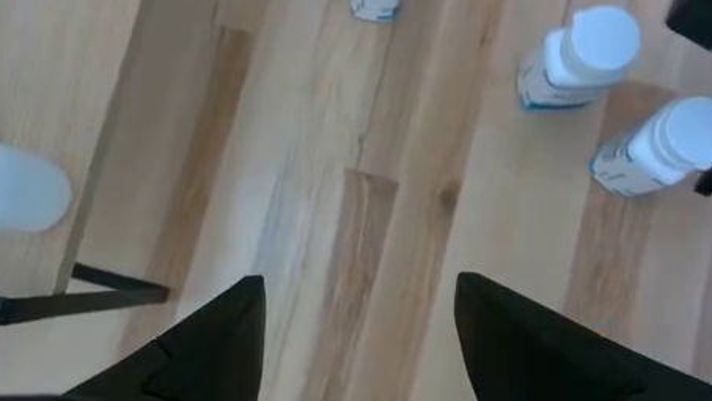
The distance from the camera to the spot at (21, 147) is twenty-two centimetres.
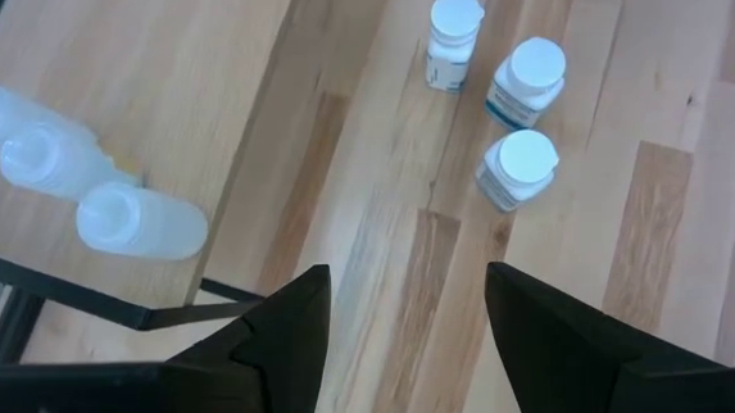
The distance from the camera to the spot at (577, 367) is seven centimetres.
